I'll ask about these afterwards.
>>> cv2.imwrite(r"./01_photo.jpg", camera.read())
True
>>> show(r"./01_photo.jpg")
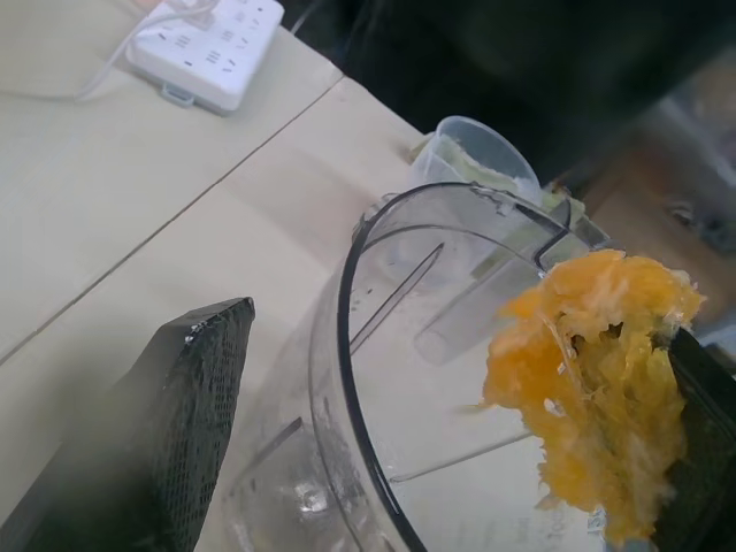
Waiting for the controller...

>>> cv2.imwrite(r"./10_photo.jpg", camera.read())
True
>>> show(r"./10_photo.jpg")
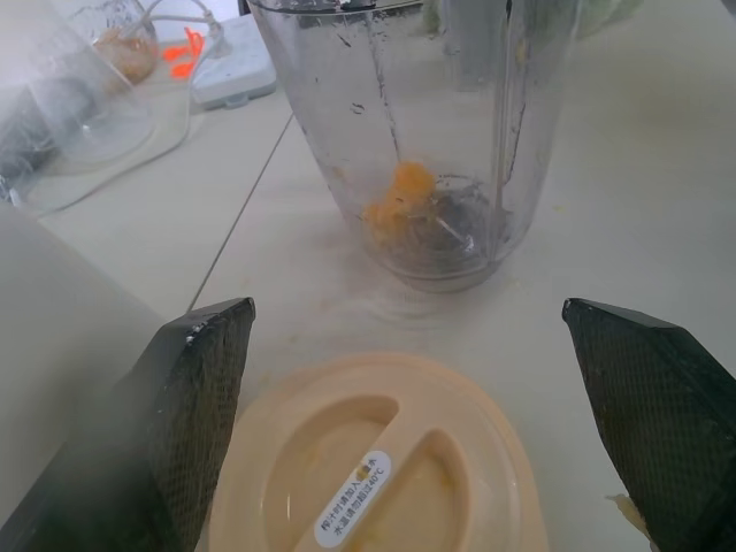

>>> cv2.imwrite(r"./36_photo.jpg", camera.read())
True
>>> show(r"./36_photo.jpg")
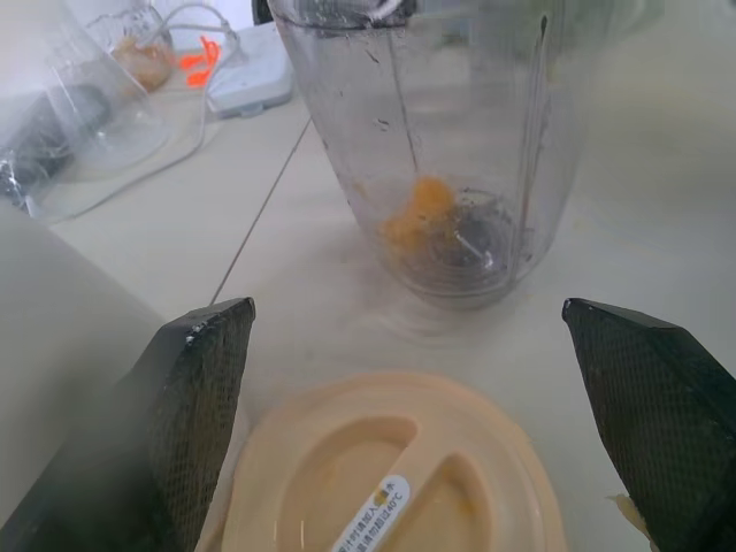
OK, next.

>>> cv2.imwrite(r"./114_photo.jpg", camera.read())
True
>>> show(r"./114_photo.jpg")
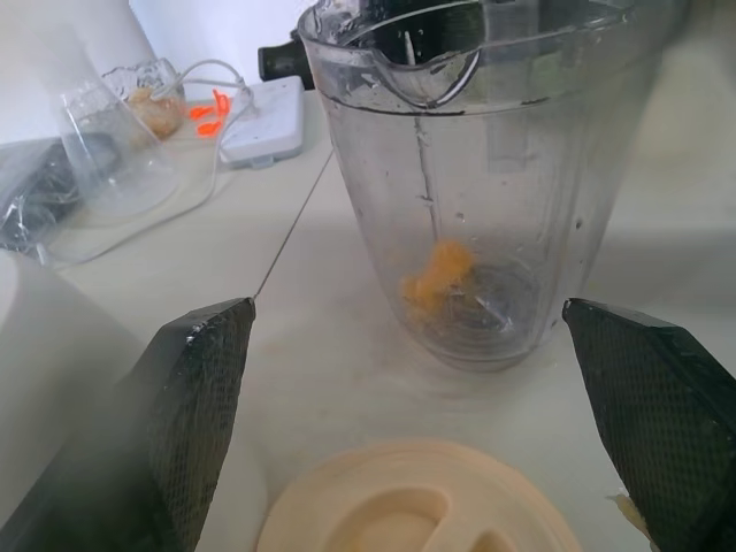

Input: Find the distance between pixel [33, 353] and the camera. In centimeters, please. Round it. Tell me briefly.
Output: The camera is separated from pixel [33, 353] by 12 centimetres.
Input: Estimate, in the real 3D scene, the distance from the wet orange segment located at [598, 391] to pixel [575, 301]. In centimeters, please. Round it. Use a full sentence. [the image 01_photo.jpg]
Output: Pixel [575, 301] lies at a distance from the wet orange segment located at [598, 391] of about 2 centimetres.
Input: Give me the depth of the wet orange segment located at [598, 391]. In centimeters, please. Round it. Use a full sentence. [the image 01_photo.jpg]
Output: The wet orange segment located at [598, 391] has a depth from the camera of 9 centimetres.
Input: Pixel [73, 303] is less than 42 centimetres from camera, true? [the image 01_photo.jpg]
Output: yep
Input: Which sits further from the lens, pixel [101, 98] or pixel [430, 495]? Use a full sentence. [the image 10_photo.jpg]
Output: Seen from the camera, of pixel [430, 495] and pixel [101, 98] the further one is pixel [101, 98].
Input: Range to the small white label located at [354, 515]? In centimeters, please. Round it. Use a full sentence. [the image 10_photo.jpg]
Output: By my estimate, the small white label located at [354, 515] is 16 centimetres from the camera.
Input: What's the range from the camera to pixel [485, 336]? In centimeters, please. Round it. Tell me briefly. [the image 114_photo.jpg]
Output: The camera depth at pixel [485, 336] is 21 centimetres.
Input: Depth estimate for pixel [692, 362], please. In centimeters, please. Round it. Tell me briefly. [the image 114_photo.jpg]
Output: Pixel [692, 362] sits 7 centimetres from the camera.
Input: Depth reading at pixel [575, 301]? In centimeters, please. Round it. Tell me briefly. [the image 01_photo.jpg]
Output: From the lens, pixel [575, 301] is about 10 centimetres away.
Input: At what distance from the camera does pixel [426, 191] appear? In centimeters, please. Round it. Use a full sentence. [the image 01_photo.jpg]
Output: By my estimate, pixel [426, 191] is 13 centimetres from the camera.
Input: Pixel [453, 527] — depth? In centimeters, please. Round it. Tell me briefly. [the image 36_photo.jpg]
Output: The camera depth at pixel [453, 527] is 16 centimetres.
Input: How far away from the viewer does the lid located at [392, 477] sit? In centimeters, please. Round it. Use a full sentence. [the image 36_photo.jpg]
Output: Looking through the camera, the lid located at [392, 477] is about 17 centimetres away.
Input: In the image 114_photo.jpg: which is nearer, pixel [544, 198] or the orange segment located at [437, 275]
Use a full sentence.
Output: When pixel [544, 198] and the orange segment located at [437, 275] are compared by distance to the camera, the closer is pixel [544, 198].
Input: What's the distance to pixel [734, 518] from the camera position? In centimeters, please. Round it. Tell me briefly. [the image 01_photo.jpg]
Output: The camera depth at pixel [734, 518] is 7 centimetres.
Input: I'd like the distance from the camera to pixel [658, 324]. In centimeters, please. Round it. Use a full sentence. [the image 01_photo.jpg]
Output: By my estimate, pixel [658, 324] is 8 centimetres from the camera.
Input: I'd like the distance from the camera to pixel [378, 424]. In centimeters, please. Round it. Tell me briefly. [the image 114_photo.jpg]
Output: Pixel [378, 424] appears at a camera distance of 23 centimetres.
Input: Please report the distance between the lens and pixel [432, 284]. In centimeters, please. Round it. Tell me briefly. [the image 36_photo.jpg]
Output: The camera is separated from pixel [432, 284] by 23 centimetres.
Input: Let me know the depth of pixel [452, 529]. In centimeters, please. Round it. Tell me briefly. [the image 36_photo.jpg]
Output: From the lens, pixel [452, 529] is about 16 centimetres away.
